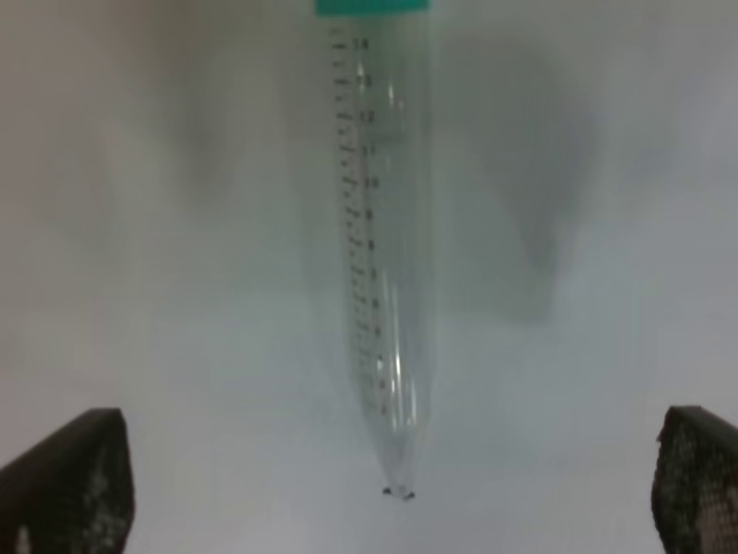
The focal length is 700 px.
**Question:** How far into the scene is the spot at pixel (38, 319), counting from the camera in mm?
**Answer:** It's roughly 163 mm from the lens.

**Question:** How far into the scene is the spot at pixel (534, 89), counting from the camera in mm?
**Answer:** It's roughly 144 mm from the lens.

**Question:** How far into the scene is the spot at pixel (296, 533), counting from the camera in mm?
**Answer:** It's roughly 183 mm from the lens.

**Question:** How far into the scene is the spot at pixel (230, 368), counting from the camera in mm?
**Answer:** It's roughly 168 mm from the lens.

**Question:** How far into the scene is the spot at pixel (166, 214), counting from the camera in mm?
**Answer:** It's roughly 155 mm from the lens.

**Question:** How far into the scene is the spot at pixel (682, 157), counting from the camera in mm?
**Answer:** It's roughly 149 mm from the lens.

